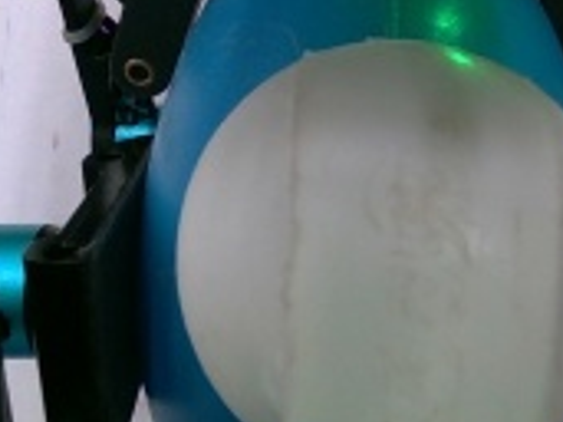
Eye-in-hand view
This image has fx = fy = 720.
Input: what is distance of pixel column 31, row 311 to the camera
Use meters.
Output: 0.079 m
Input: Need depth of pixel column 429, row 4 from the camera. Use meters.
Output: 0.074 m
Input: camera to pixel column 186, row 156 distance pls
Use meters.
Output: 0.083 m
